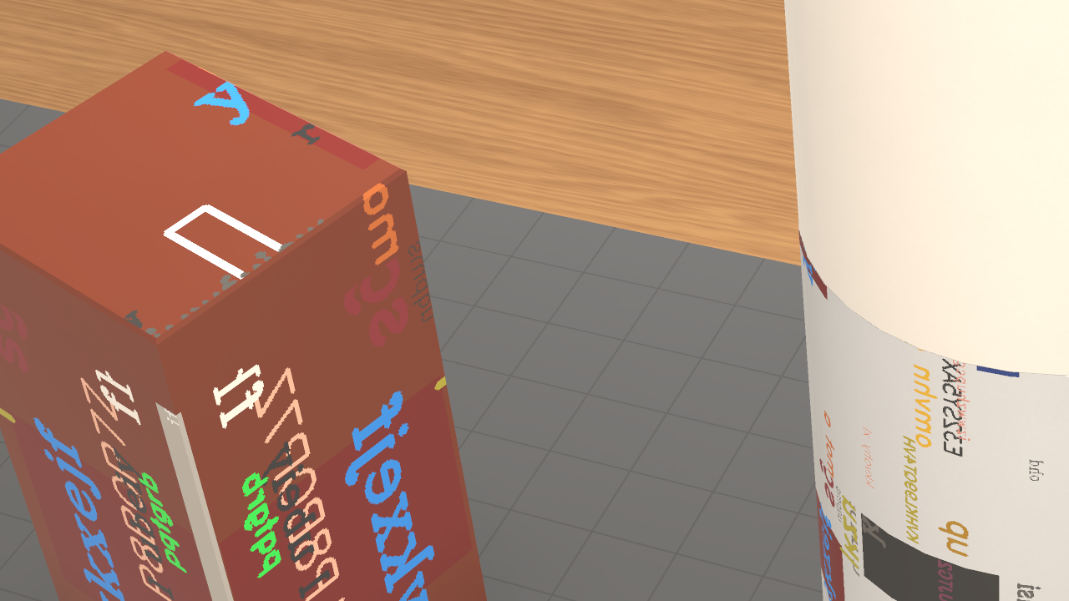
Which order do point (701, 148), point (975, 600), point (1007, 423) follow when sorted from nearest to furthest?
point (1007, 423) → point (975, 600) → point (701, 148)

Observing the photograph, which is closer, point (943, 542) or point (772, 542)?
point (943, 542)

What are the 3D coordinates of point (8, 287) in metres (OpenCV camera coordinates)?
(-0.104, -0.003, 0.501)

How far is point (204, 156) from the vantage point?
0.509 m

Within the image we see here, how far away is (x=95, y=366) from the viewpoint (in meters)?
0.491

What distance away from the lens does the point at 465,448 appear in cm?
62.9

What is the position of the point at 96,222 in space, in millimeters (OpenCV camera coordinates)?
(-86, -15, 496)

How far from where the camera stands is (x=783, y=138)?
1.793m

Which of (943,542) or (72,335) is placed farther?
(72,335)

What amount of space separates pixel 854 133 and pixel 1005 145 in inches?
1.06

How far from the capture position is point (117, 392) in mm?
491

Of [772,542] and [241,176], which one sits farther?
[772,542]

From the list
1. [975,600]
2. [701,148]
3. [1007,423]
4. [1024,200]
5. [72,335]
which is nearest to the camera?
[1024,200]

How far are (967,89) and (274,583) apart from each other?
0.209 m

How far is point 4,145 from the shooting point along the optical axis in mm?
755

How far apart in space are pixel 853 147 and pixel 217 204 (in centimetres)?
15.3

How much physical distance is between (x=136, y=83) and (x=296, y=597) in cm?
11.3

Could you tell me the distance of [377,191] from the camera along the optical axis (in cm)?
49.4

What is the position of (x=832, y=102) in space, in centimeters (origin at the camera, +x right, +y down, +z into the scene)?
(4.6, -3.1, 39.0)

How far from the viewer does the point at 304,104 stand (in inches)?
74.66

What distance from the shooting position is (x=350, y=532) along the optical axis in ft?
1.736

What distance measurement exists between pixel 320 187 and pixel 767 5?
146.0 centimetres

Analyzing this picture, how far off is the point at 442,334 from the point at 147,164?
168 millimetres
